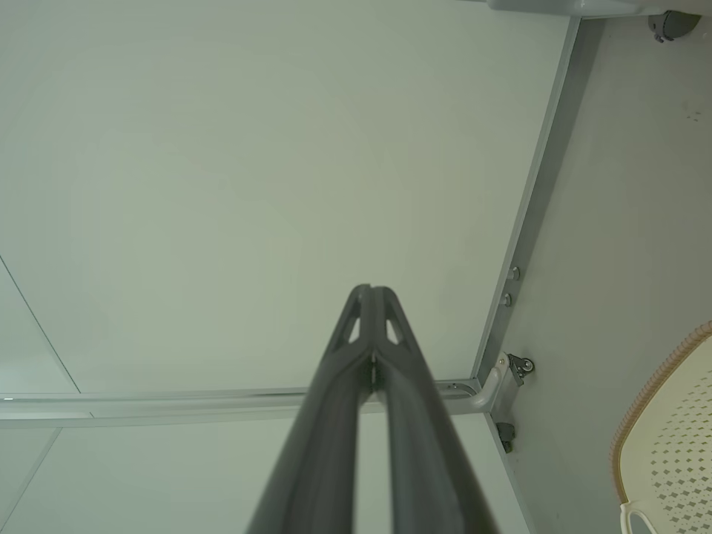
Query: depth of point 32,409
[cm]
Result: approx. 94.7 centimetres
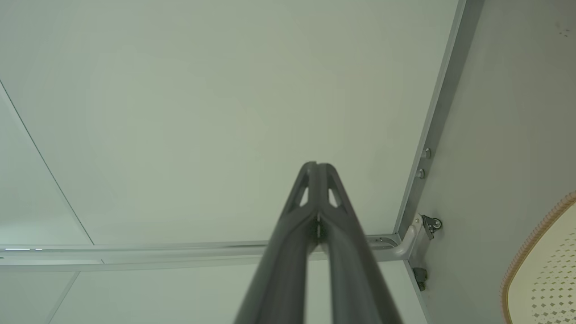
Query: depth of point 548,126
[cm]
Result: approx. 47.5 centimetres
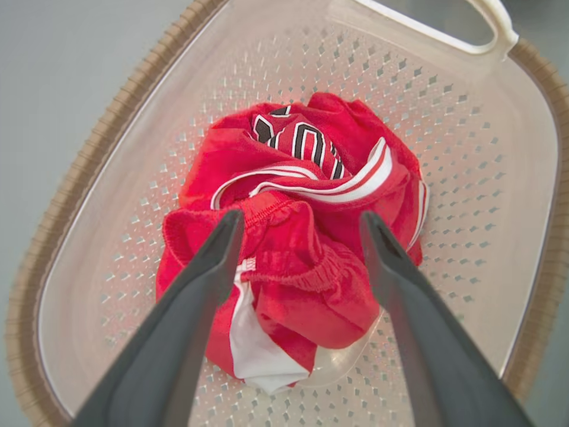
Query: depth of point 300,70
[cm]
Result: approx. 24.2 centimetres
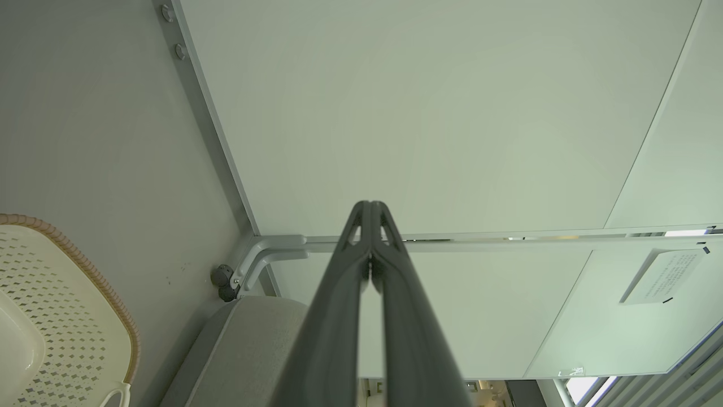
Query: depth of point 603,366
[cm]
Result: approx. 129.9 centimetres
